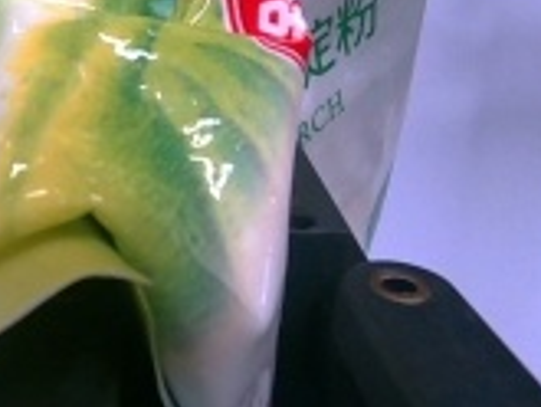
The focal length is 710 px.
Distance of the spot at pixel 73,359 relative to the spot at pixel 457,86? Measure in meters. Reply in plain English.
Close to 0.426 m.

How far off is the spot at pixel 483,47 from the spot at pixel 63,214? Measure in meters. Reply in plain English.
Best guess: 0.468 m.

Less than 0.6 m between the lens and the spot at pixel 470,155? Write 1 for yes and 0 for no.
1

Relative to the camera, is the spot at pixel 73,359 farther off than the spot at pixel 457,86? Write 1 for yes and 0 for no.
0

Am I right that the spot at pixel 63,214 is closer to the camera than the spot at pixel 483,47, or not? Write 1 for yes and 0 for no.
1

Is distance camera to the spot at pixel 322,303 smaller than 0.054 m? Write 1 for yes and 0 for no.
0

